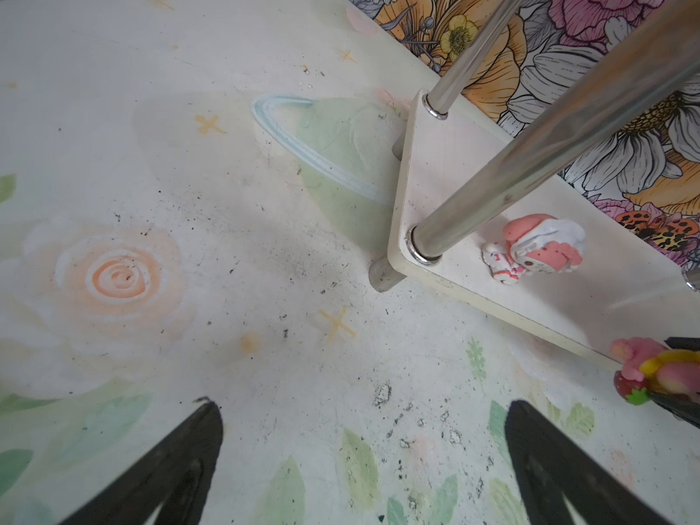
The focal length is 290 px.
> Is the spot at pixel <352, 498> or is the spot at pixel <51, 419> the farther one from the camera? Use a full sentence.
Between the spot at pixel <352, 498> and the spot at pixel <51, 419>, the greater distance from the camera belongs to the spot at pixel <352, 498>.
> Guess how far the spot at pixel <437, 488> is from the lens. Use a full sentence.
The depth of the spot at pixel <437, 488> is 21.3 centimeters.
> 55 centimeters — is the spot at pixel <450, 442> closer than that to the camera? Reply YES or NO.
YES
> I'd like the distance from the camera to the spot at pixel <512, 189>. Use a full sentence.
The range from the camera to the spot at pixel <512, 189> is 13.9 centimeters.
